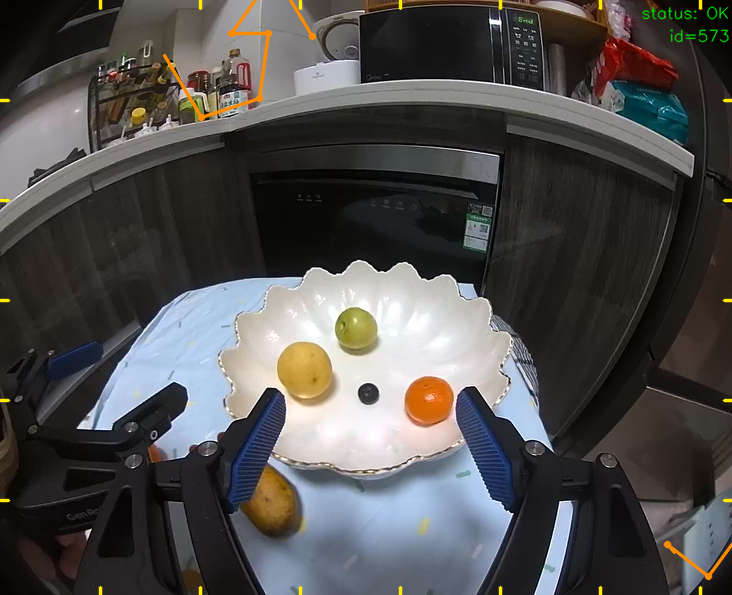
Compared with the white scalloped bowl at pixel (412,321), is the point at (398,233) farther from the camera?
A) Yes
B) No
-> A)
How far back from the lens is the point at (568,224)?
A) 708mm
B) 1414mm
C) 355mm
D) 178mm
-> C)
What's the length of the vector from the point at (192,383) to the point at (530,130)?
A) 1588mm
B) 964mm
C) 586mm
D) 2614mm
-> C)
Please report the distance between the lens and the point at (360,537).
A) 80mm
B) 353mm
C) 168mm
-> C)
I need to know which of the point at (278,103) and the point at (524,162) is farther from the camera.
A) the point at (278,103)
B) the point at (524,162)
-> A)
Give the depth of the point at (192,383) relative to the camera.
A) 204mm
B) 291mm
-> B)
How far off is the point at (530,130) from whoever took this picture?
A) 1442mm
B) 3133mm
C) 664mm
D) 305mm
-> D)
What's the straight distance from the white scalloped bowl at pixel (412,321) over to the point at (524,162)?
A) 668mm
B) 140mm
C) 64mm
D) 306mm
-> D)
